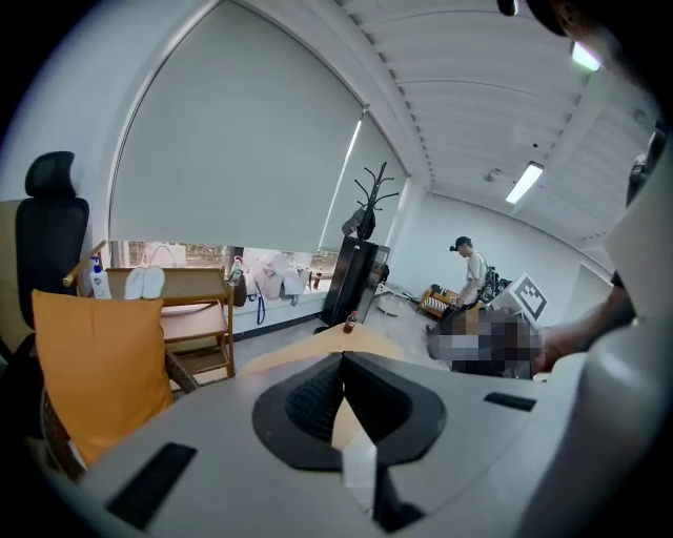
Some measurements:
- Which of the spot at (327,263) and the spot at (289,144) is at the greater distance from the camera?
= spot at (327,263)
- Distance between the spot at (289,144) and the spot at (301,221) please
I need it in cm. Leave out the unit.
= 66
- Kindly provide the distance between the spot at (387,294) and the spot at (327,263). I need it in cm. Leave out the unit.
= 155
- Find the distance between the spot at (446,375) and the spot at (301,284). I need it in cm. Leave out the unit.
= 139
- Estimate the camera's range to the spot at (387,294). I need it in cm. Leave out the unit.
= 297
- Tell me how far into the scene the spot at (446,375) sits, measured from the camera. I need it in cm. Leave out the unit.
= 7
- Which of the spot at (389,232) and the spot at (301,221) is at the greater distance from the camera?
= spot at (389,232)
